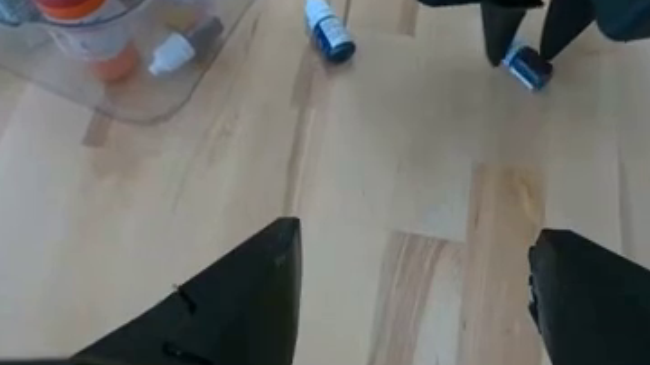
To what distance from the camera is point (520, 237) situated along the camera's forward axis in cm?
32.1

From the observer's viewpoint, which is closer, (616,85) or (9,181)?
(9,181)

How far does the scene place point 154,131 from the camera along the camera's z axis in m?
0.34

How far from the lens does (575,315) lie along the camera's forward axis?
0.09 meters

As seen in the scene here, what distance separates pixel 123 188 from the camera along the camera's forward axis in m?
0.33

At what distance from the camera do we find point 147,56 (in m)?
0.35

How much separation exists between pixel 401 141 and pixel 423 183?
0.093 ft

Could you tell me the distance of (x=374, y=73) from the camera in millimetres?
359

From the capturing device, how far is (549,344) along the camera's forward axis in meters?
0.10

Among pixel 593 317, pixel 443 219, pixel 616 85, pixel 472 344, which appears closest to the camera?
pixel 593 317

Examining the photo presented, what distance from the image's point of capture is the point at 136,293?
310 millimetres

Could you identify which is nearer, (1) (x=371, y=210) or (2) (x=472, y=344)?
(2) (x=472, y=344)

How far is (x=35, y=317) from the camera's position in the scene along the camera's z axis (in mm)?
305

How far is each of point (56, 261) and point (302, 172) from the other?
0.444 feet

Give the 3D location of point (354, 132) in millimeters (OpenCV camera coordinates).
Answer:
(18, -30, 344)

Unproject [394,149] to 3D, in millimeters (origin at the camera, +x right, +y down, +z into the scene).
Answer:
(41, -20, 340)

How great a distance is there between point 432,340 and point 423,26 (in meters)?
0.20

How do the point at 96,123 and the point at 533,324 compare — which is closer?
the point at 533,324

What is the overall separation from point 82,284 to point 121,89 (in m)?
0.12

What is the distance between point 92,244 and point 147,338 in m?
0.27

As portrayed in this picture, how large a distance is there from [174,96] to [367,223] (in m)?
0.14

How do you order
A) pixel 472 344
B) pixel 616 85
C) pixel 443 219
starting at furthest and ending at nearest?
pixel 616 85
pixel 443 219
pixel 472 344

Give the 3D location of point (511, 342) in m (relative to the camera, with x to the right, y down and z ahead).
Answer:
(0.097, 0.082, 0.300)
